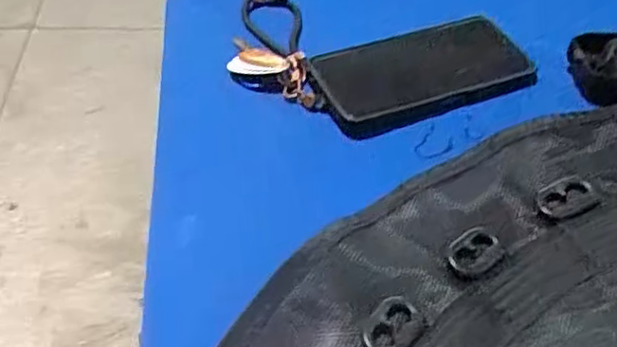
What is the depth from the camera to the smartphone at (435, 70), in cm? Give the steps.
Edge pixels: (324, 95), (516, 44)
Real size parallel to the image plane ≈ 15.3 cm
Size in pixels = √((516 − 324)² + (95 − 44)²) = 199 px
Focal length ≈ 650 px
Depth = focal length × real size / size in pixels = 650 × 15.3 / 199 = 50.0 cm
